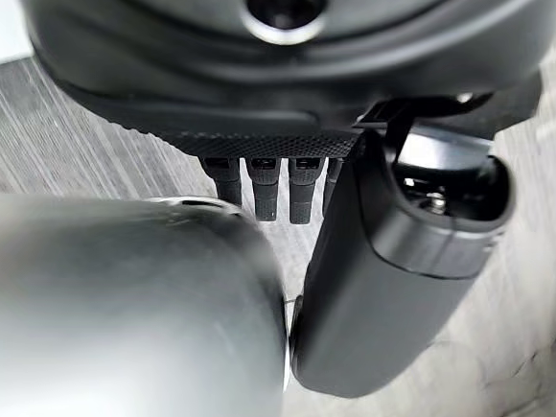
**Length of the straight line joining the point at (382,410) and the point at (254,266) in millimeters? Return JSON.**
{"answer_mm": 952}

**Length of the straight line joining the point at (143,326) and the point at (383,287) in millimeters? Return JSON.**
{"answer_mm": 60}

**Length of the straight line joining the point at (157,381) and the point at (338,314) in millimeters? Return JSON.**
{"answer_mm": 47}

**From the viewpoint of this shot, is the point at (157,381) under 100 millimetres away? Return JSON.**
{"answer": true}

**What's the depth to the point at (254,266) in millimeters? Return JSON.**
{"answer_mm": 91}

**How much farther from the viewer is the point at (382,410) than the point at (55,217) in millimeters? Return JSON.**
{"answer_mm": 718}

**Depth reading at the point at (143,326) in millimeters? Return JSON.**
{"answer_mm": 75}

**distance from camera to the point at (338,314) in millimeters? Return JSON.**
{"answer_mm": 74}

